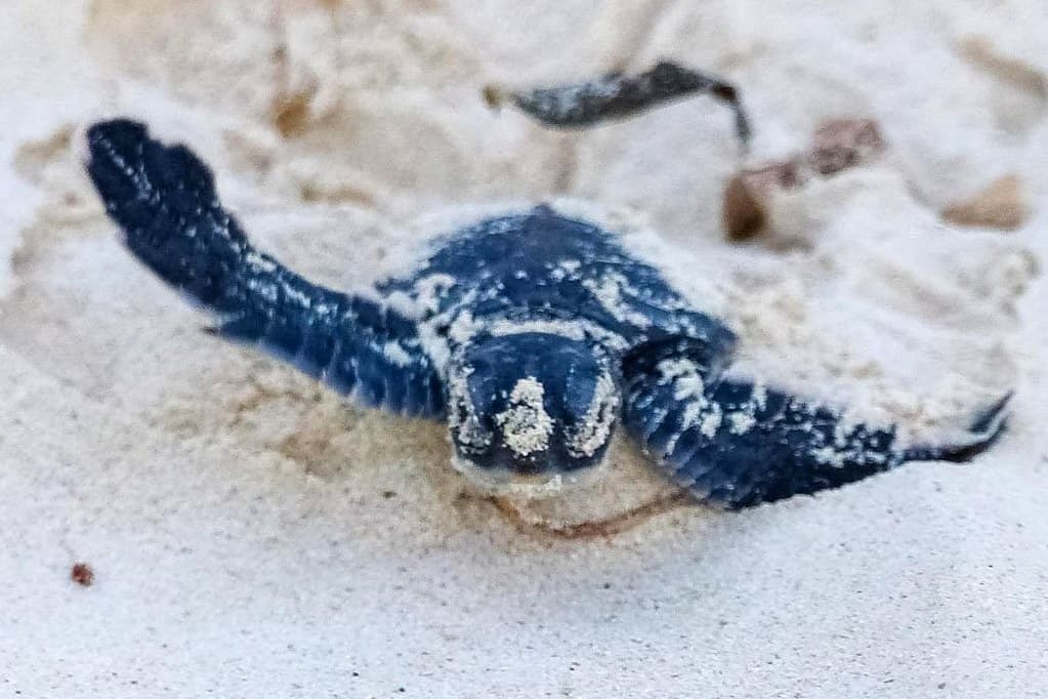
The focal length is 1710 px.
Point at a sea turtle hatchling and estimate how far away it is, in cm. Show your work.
Location: (514, 328)
Opposite edges: (106, 202), (973, 454)
Size in the image = √((973 − 106)² + (454 − 202)²) = 903 px
Real size ≈ 7.8 cm
Distance from the camera = focal length × real size / size in the image = 1710 × 7.8 / 903 = 14.8 cm
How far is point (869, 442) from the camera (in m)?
0.146
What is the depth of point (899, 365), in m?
0.160
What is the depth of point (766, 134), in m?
0.192
